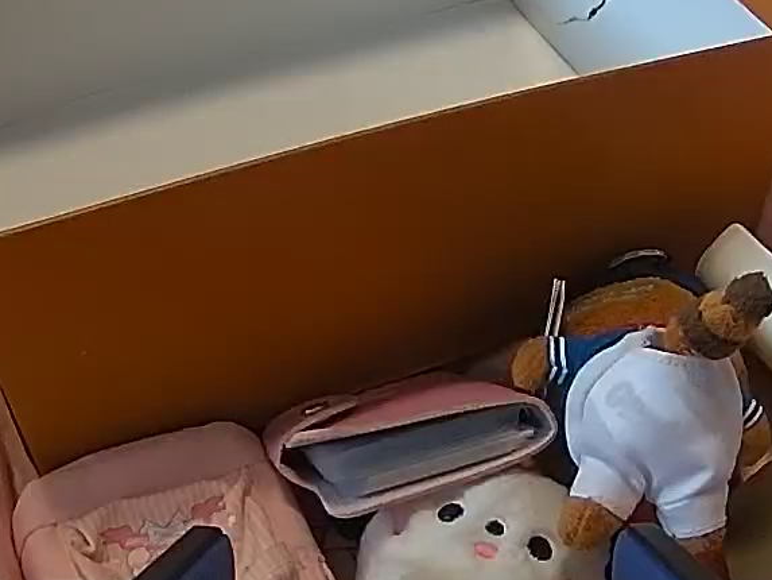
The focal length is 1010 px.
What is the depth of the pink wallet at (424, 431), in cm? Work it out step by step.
Physical span ≈ 8.0 cm
Endpoints: (283, 474), (536, 397)
Apparent span = √((536 − 283)² + (474 − 397)²) = 264 px
Depth = focal length × physical span ÷ apparent span = 1010 × 8.0 ÷ 264 = 30.6 cm
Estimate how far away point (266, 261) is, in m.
0.29
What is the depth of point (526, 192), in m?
0.32
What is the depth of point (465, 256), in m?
0.33
